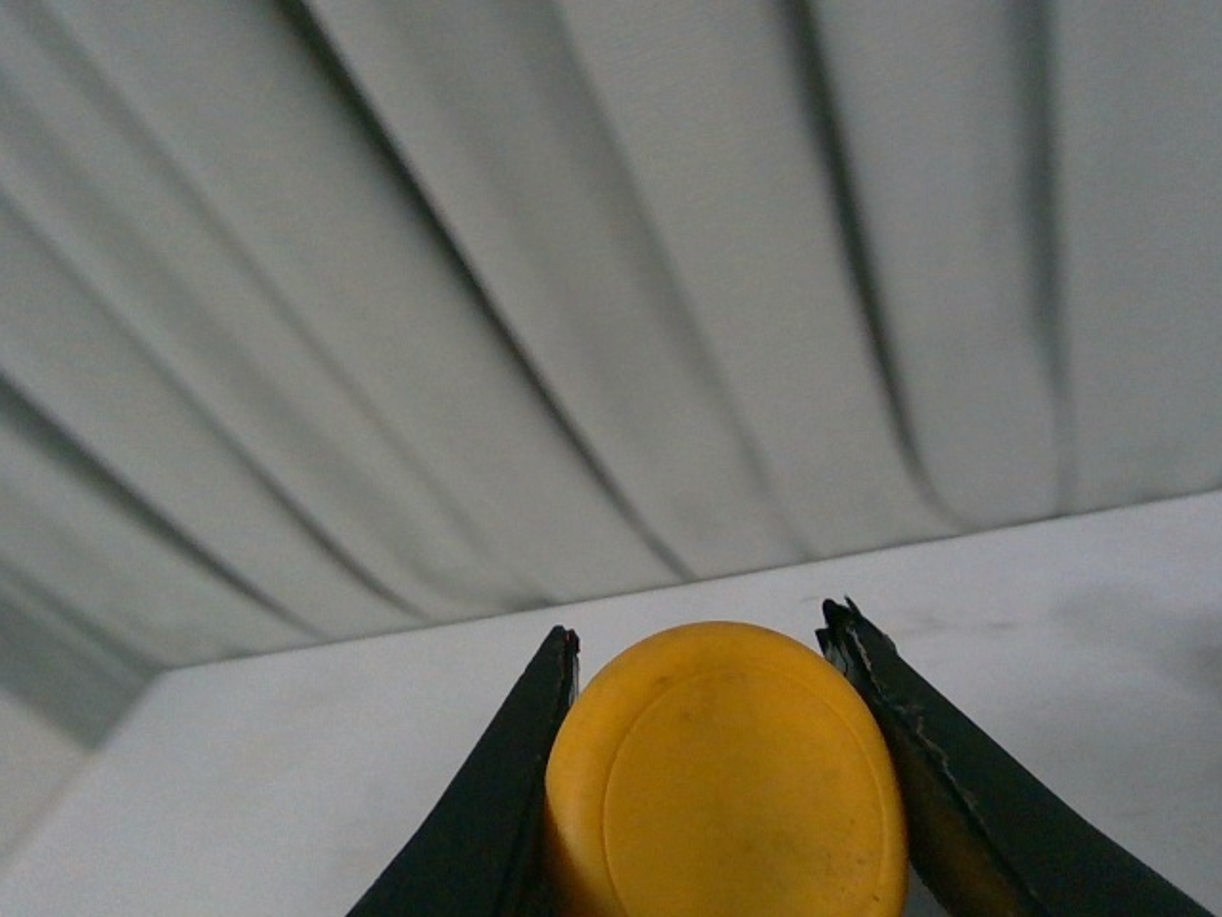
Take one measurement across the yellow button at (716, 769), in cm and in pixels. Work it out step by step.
Physical size ≈ 3.4 cm
Endpoints: (548, 769), (890, 769)
Size in the image = 890 − 548 = 342 px
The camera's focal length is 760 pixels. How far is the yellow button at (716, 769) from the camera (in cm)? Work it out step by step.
Distance from the camera = focal length × physical size ÷ size in the image = 760 × 3.4 ÷ 342 = 7.6 cm
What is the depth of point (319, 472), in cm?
49.2
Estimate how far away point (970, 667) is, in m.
0.377
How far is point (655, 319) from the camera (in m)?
0.354
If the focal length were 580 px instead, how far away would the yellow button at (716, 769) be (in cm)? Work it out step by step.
Distance from the camera = focal length × physical size ÷ size in the image = 580 × 3.4 ÷ 342 = 5.8 cm
